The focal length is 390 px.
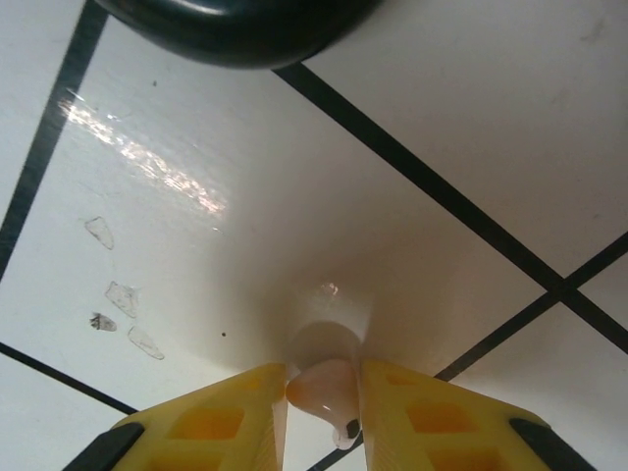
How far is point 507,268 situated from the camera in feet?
0.26

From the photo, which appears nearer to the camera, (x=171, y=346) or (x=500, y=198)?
(x=500, y=198)

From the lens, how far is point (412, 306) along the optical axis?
0.09 metres

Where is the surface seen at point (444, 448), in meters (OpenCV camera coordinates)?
(0.019, 0.031, 0.057)

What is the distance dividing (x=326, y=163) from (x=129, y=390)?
8.3 cm

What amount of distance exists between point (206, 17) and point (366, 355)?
0.08 m

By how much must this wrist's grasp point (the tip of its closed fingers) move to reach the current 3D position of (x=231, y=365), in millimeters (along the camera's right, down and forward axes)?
(-23, -3, 4)

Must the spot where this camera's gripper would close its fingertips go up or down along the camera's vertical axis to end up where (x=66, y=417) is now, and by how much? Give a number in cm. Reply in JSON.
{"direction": "down", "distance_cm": 1.8}

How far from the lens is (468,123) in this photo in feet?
0.21

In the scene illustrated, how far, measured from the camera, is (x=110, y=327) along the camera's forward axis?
0.09m

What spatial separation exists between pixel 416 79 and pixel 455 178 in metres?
0.02

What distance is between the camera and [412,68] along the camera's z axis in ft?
0.20

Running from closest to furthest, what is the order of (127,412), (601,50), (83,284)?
(601,50)
(83,284)
(127,412)

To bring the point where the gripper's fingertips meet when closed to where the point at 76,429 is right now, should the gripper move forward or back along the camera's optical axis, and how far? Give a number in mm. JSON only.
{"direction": "forward", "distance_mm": 22}

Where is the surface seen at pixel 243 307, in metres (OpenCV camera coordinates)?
(-0.016, 0.015, 0.088)

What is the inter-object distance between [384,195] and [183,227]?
0.134ft

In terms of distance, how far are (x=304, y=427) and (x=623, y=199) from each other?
0.300ft

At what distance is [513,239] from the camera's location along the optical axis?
0.248ft

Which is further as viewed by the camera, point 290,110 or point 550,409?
point 550,409

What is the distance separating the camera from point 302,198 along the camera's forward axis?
0.245 feet

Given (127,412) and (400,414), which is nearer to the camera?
(400,414)

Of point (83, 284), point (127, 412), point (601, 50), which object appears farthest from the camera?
point (127, 412)

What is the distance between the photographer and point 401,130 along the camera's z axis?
0.07m

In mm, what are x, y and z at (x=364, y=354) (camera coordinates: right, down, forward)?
(12, 27, 92)

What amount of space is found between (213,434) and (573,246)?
3.07 inches

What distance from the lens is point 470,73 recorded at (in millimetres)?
62

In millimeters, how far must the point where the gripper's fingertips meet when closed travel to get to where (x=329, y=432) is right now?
24
